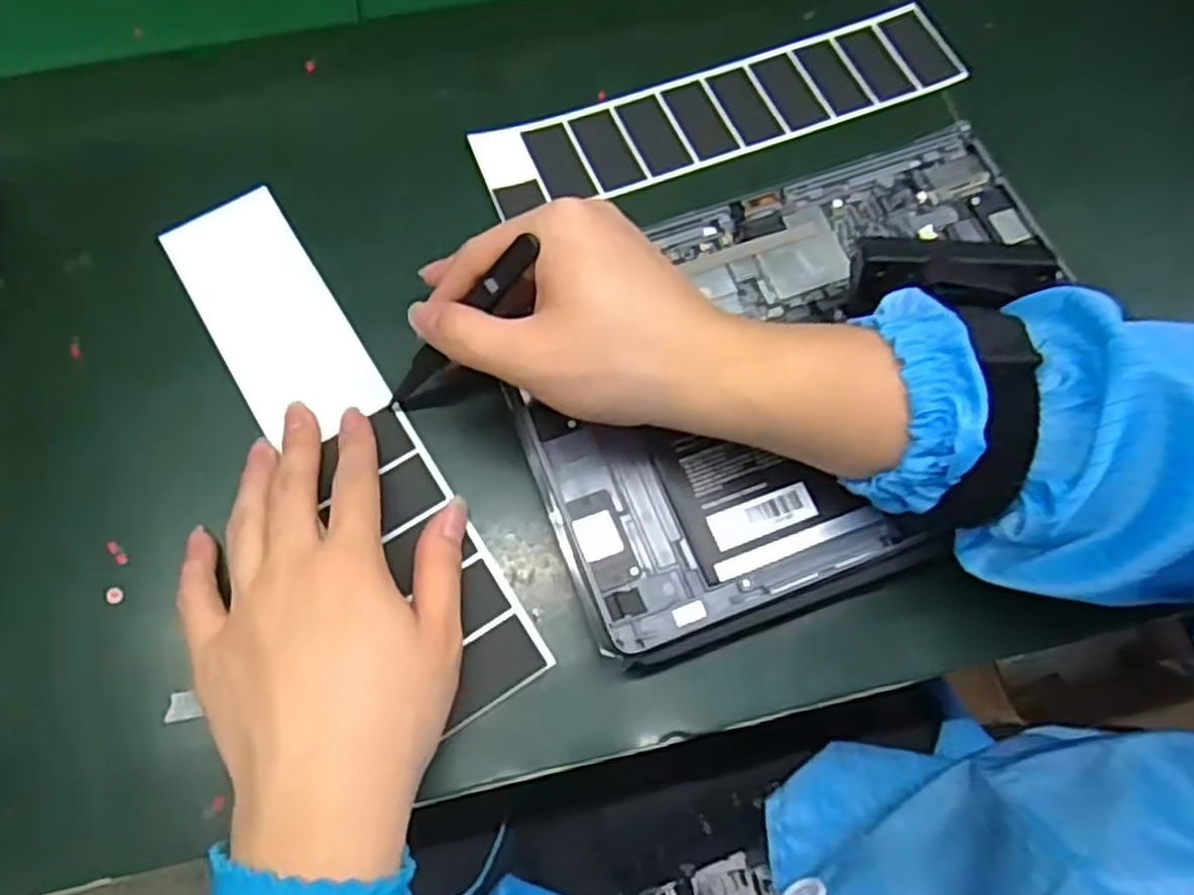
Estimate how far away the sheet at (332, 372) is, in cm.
35.1
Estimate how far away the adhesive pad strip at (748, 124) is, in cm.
41.8
